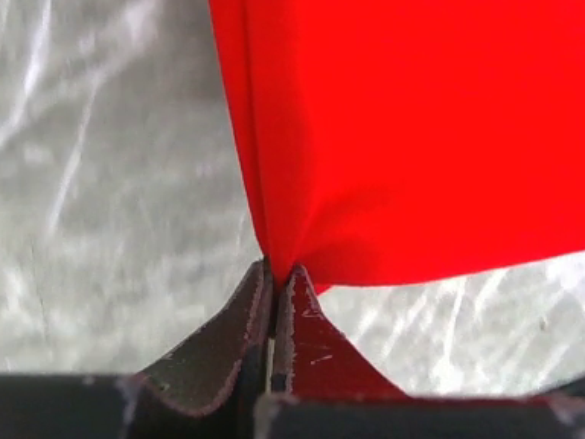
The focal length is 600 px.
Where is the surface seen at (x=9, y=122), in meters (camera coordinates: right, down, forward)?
(-0.090, -0.031, 0.191)

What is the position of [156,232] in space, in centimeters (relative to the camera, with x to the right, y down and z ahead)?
(-5.3, 0.5, 23.5)

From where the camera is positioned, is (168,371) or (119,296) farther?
(119,296)

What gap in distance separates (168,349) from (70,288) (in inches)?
2.23

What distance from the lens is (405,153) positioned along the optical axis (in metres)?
0.22

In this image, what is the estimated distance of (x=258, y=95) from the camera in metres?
0.18

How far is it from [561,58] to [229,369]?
0.22 metres

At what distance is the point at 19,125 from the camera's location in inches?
7.58

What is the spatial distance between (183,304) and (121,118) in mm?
89

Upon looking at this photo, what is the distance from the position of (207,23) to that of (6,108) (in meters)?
0.07

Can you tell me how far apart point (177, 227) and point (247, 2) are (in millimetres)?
99

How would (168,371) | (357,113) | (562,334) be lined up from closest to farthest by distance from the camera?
(168,371) → (357,113) → (562,334)

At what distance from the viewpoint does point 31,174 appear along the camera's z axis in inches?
7.95

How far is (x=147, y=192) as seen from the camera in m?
0.23

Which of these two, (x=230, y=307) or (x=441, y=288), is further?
(x=441, y=288)

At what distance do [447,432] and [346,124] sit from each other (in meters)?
0.18

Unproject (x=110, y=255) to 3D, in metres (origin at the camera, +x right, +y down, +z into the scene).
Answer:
(-0.070, 0.014, 0.231)

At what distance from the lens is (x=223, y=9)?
0.17m

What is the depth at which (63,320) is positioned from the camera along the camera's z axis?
23.5 centimetres

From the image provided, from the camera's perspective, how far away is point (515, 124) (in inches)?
9.62

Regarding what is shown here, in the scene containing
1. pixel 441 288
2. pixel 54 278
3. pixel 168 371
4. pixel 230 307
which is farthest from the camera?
pixel 441 288

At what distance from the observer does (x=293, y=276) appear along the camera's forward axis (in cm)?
13.1
